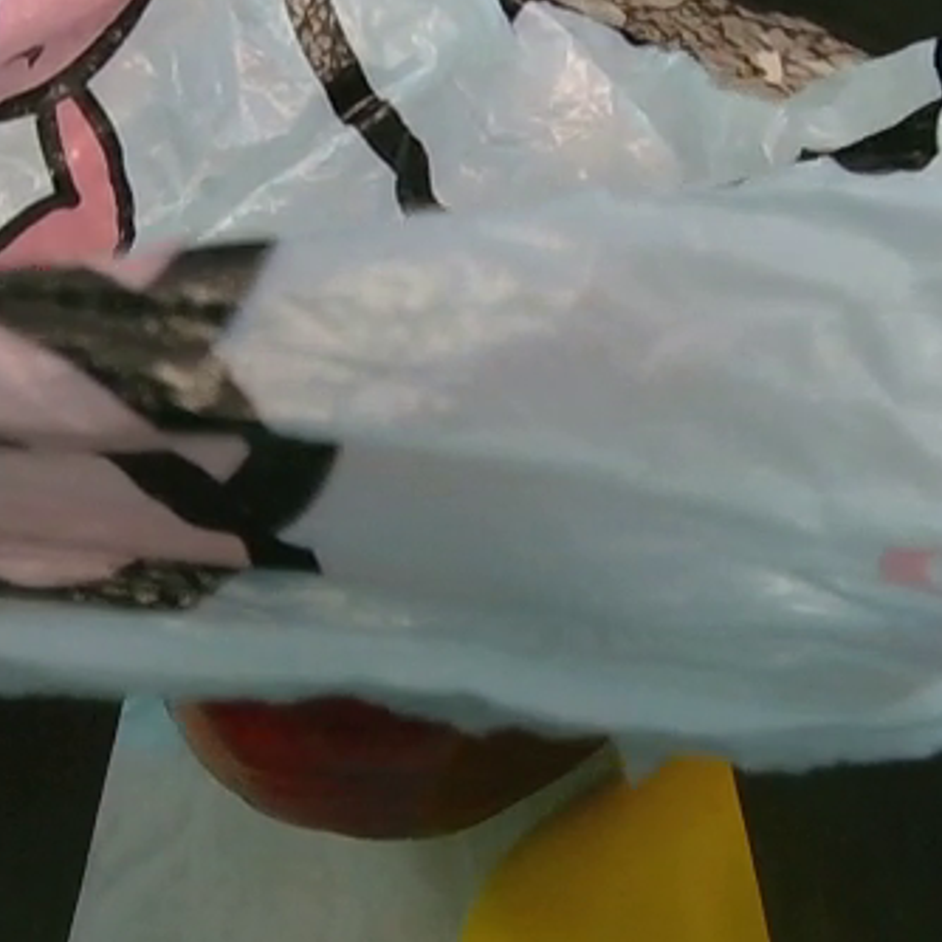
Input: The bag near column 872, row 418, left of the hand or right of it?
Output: right
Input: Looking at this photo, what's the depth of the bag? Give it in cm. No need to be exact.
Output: 7 cm
